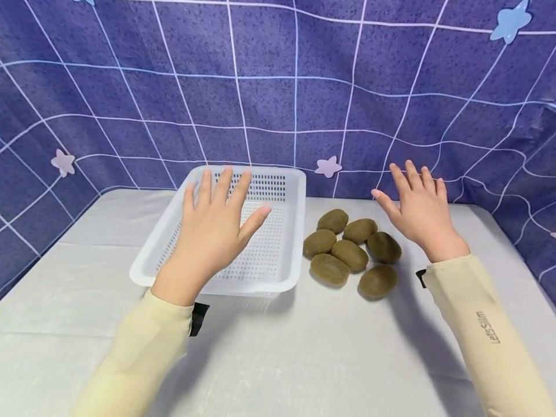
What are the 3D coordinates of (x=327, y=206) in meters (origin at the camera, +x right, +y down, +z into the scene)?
(0.124, -0.006, 0.679)

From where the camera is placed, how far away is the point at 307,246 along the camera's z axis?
0.559 metres

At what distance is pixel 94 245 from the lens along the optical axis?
2.035ft

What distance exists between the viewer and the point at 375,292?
1.548ft

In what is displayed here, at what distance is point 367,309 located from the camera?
48.3cm

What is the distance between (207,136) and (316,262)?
14.54 inches

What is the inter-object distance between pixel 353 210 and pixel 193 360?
0.472 m

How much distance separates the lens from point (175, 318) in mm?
274

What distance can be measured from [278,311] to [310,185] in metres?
0.344

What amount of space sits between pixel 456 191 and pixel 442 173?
0.102m

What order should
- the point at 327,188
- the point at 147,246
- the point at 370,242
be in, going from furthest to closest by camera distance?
the point at 327,188
the point at 370,242
the point at 147,246

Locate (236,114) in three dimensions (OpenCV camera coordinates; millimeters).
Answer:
(-79, -204, 544)

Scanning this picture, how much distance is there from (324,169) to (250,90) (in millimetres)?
241

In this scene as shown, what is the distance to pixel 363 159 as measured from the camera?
0.609 metres

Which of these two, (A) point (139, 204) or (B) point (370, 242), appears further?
(A) point (139, 204)

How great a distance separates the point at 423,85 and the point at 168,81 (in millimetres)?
437

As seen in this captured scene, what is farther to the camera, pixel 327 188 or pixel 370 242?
pixel 327 188

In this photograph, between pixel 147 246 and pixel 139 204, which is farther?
pixel 139 204

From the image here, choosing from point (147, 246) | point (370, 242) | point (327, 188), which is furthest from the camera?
point (327, 188)

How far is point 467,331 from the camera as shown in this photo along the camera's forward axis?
0.300 m

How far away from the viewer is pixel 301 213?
54.5cm

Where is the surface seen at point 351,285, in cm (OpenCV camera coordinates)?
(14.1, 16.4, 51.8)

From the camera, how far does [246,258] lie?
1.884ft
